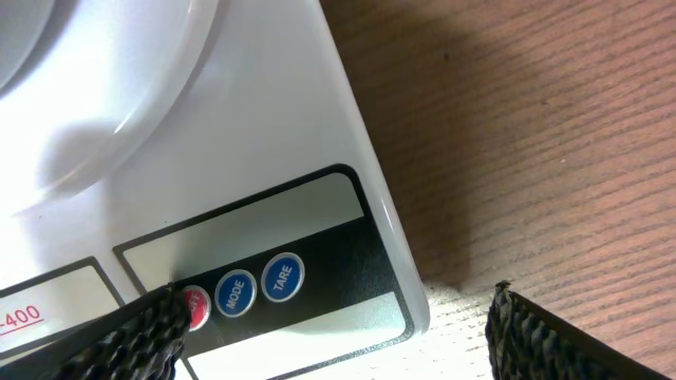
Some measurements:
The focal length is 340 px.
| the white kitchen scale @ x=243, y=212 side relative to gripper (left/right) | Left. |
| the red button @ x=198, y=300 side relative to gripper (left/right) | Left. |
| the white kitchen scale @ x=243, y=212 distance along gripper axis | 0.6 centimeters. |
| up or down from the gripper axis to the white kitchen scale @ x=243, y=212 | Up. |
